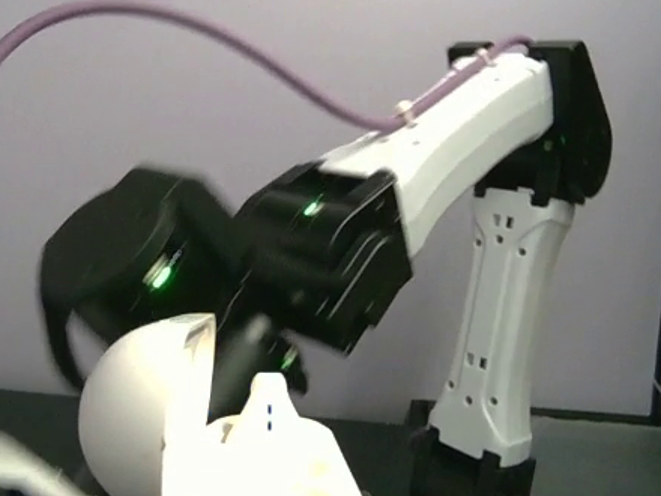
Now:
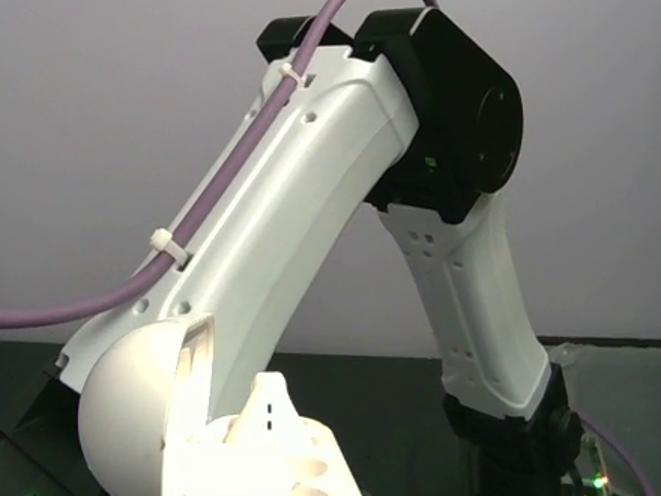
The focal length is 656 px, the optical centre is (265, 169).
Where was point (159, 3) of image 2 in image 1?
[138, 50]
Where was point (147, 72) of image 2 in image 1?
[121, 117]
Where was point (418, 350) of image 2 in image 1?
[376, 414]
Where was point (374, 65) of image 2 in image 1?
moved
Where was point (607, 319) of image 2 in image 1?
[564, 391]
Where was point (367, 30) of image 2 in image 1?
moved
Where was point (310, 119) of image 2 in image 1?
moved
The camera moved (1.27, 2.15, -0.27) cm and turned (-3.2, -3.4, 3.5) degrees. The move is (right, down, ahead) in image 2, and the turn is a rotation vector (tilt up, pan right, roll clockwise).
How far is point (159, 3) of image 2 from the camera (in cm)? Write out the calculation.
Match in image 1: (138, 50)
Lens distortion: small
Without the rotation = (138, 50) rotated by (3.2, 3.4, -3.5) degrees = (169, 20)
Shift in y = 20 − 3 = 17 px
Pixels from centre = 20 − 169 = -149 px
Depth = (focal length × move down − pixels from centre × move ahead) ÷ shift = (656 × 2.15 − (-149) × (-0.27)) ÷ 17 = (1410.4 − 40.23) ÷ 17 = 1370.17 ÷ 17 = 80.6 cm
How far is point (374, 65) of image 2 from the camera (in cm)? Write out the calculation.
Match in image 1: it moved, so can't triangulate
Depth ≈ 27.3 cm
